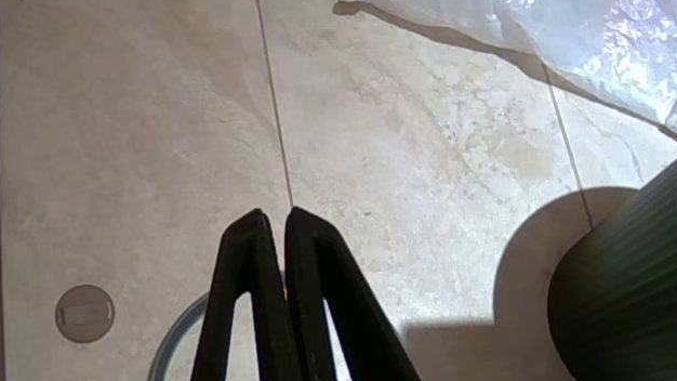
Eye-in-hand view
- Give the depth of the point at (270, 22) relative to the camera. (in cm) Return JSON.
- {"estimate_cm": 83.6}
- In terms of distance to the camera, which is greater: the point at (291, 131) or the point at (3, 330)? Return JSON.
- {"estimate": "point at (291, 131)"}
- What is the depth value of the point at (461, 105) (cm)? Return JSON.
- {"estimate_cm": 83.0}
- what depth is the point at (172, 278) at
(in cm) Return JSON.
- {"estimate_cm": 69.8}
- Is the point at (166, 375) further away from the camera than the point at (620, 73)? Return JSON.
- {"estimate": false}
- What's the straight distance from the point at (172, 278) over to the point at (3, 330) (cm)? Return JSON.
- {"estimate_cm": 17.5}
